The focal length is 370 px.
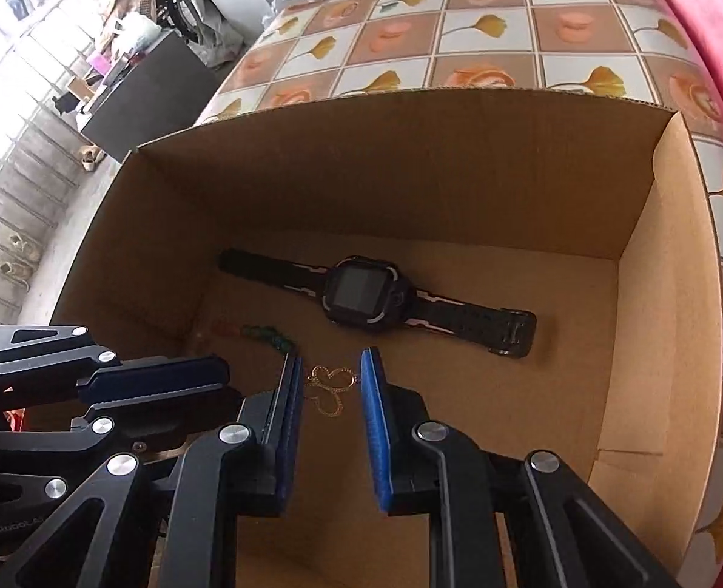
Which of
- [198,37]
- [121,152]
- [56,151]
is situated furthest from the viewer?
[56,151]

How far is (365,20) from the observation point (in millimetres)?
368

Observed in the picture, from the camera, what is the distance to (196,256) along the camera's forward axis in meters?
0.271

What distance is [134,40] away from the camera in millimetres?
1086

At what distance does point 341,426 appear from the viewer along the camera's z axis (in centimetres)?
20.3

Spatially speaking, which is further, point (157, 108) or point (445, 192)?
point (157, 108)

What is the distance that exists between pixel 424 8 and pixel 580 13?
0.183 metres

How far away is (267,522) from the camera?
194 mm

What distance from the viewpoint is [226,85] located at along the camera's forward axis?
1.389 feet

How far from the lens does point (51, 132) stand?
1.570m

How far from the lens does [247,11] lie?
1.312 m

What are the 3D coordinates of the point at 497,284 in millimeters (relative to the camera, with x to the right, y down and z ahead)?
(76, -5, 200)

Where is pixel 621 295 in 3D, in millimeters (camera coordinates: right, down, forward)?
(138, 3, 163)

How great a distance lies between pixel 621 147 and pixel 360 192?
13.4 cm

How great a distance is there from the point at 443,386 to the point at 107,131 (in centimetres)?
150.9

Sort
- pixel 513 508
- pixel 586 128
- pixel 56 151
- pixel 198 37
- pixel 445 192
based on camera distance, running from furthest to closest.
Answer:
pixel 56 151 → pixel 198 37 → pixel 445 192 → pixel 586 128 → pixel 513 508

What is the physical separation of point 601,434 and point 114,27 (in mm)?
2091

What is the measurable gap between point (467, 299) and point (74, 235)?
2086 mm

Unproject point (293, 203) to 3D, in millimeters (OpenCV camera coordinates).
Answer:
(-42, -57, 229)

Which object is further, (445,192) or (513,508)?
(445,192)

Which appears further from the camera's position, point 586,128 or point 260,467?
point 586,128

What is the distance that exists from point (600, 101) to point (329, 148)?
123mm

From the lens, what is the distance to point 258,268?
26.4 centimetres
